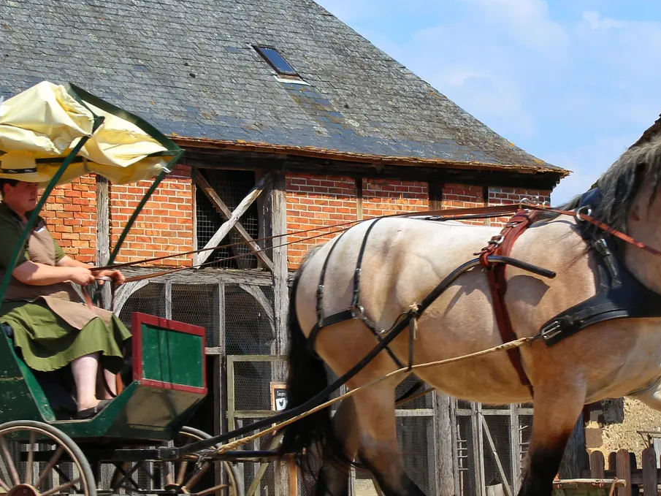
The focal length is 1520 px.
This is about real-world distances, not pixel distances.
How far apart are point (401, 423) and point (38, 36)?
5930 mm

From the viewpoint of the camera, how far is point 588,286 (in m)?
7.28

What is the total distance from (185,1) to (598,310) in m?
13.2

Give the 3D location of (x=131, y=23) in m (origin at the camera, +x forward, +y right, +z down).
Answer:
(18.31, -2.39, -2.70)

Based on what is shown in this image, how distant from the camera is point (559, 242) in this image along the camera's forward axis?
7.52m

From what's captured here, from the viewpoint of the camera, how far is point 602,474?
11882mm

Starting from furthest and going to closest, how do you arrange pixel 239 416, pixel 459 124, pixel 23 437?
pixel 459 124
pixel 239 416
pixel 23 437

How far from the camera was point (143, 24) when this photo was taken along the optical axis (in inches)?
723

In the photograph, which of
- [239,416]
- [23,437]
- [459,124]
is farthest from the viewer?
[459,124]

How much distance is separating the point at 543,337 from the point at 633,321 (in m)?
0.43

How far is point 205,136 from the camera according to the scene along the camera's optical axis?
15697 mm

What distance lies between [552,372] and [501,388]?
518 millimetres

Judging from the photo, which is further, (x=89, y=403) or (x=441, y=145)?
(x=441, y=145)

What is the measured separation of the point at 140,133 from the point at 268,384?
8.11 m

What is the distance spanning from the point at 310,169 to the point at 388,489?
891cm

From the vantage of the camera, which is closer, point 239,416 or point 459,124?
point 239,416

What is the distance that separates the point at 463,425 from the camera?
1727 centimetres

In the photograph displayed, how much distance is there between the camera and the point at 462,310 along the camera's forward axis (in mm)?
7645

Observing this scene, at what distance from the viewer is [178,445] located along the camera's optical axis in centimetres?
838

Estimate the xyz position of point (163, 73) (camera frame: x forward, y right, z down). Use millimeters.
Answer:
(17231, -1893, -1975)

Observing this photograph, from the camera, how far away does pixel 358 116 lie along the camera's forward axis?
59.2ft

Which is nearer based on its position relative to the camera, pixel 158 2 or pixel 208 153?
pixel 208 153

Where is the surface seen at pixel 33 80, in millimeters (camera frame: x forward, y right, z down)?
(16166, -3154, -1779)
